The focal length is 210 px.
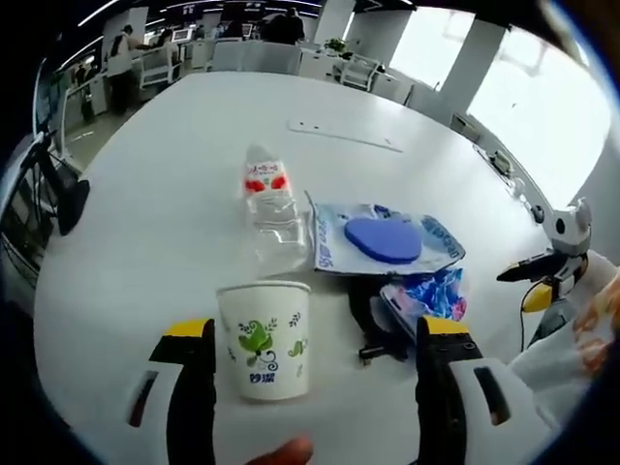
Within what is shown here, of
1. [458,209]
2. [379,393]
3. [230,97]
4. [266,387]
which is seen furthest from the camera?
[230,97]

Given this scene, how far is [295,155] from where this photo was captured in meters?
0.33

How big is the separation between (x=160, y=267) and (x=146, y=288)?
28 mm

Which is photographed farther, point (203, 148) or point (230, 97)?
point (230, 97)

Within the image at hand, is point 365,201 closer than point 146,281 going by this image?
No

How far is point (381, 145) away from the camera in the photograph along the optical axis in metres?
0.45

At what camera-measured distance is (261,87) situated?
53.7 cm

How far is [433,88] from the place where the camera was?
7.267 ft

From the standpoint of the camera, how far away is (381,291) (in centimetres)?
18.8

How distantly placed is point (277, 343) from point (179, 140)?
37.4 centimetres

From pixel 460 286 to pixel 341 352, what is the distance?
0.733ft

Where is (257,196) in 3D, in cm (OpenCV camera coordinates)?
(-5.7, -3.3, 19.2)

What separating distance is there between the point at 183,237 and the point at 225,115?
32.4 centimetres

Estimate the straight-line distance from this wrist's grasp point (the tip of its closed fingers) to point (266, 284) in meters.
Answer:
0.03

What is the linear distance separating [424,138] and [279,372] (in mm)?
806

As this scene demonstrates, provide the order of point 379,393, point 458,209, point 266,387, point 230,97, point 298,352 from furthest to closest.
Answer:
point 230,97, point 458,209, point 379,393, point 298,352, point 266,387

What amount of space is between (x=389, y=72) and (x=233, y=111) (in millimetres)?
4216

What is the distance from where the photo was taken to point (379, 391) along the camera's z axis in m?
0.15

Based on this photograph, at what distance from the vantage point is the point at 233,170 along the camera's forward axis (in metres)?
0.28

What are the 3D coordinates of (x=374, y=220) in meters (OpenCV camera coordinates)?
(0.077, -0.013, 0.262)

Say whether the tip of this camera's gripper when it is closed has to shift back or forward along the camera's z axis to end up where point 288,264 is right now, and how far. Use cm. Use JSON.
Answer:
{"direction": "forward", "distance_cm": 7.6}

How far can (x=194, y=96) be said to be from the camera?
0.43 metres

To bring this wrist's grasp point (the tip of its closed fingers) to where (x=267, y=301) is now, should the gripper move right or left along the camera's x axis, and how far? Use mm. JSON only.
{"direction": "left", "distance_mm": 28}

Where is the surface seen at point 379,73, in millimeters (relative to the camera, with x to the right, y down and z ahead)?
(988, -2440, 2376)

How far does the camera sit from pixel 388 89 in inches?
102.40

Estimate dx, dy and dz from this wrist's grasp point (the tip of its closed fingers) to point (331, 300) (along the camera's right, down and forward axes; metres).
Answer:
(0.019, 0.021, 0.075)

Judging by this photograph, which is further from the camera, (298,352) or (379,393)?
(379,393)
